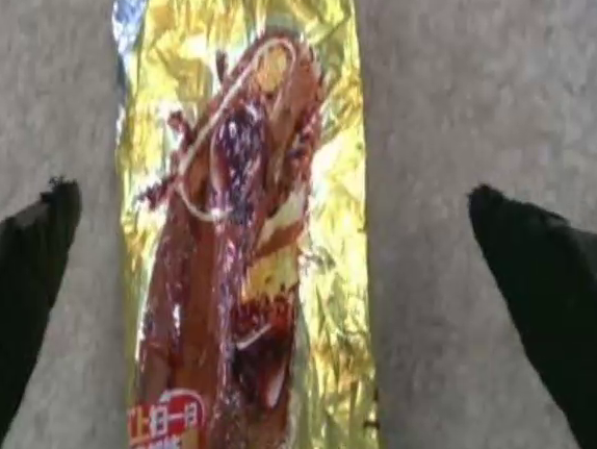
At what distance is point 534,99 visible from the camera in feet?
0.506

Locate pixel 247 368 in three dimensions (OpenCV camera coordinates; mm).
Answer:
(-13, 26, 123)

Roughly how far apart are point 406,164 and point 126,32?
8.7 cm

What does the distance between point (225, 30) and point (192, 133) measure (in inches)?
0.93

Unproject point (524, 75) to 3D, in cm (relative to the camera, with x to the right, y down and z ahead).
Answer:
(6.6, -3.3, 15.5)

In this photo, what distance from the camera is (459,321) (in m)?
0.142

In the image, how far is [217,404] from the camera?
12.2 centimetres

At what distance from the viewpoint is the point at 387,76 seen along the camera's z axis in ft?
0.505

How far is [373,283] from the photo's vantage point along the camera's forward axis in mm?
143

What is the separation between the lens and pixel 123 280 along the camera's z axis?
132 millimetres

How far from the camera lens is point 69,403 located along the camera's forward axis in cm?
13.4

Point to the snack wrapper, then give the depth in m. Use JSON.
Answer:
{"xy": [254, 245], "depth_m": 0.127}

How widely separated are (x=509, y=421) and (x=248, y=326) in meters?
0.071

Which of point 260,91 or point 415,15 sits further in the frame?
point 415,15

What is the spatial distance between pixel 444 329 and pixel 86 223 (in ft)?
0.339

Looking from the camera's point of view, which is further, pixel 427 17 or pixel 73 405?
pixel 427 17

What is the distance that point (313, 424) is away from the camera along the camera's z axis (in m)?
0.122
